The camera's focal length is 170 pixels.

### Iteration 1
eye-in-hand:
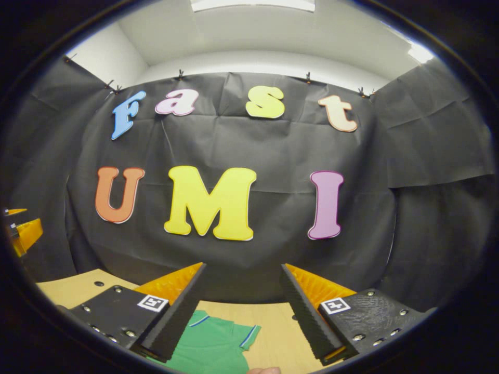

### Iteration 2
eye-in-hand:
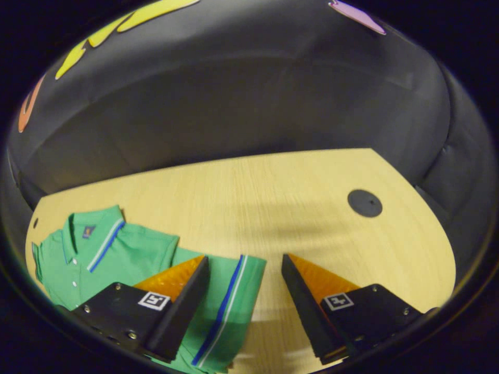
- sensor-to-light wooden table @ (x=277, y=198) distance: 193 mm.
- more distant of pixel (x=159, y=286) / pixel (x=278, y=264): Pixel (x=278, y=264).
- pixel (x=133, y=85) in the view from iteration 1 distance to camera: 765 mm.
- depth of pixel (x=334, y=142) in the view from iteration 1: 706 mm.
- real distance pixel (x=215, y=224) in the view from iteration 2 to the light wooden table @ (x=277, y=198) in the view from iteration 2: 77 mm.
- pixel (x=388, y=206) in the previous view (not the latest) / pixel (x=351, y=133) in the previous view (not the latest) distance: 462 mm.
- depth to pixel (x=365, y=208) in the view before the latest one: 617 mm.
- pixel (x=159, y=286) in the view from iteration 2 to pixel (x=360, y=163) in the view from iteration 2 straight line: 317 mm.
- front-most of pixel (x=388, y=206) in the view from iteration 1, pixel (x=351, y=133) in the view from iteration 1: Pixel (x=388, y=206) in the view from iteration 1.
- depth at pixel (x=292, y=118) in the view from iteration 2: 235 mm.
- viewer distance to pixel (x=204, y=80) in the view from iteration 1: 781 mm.
